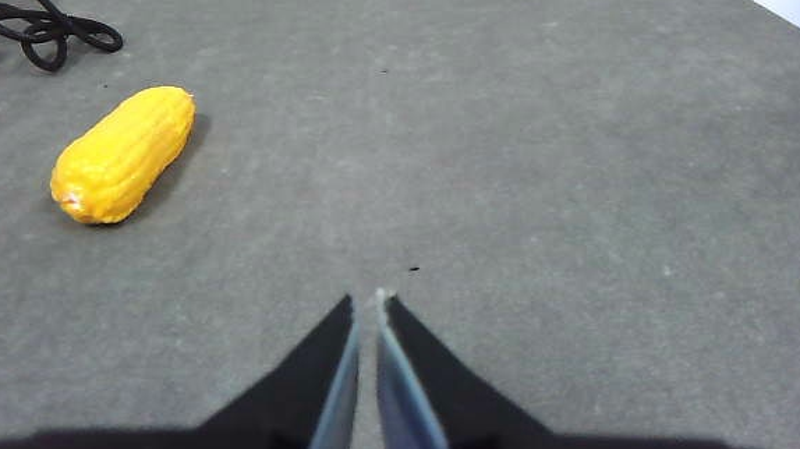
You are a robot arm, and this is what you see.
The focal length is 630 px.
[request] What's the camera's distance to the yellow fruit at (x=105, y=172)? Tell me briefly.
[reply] From the viewpoint of this photo, the yellow fruit at (x=105, y=172) is 33 cm away.
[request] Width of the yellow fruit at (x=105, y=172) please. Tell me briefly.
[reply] To grasp the yellow fruit at (x=105, y=172), the gripper must open about 5 cm.
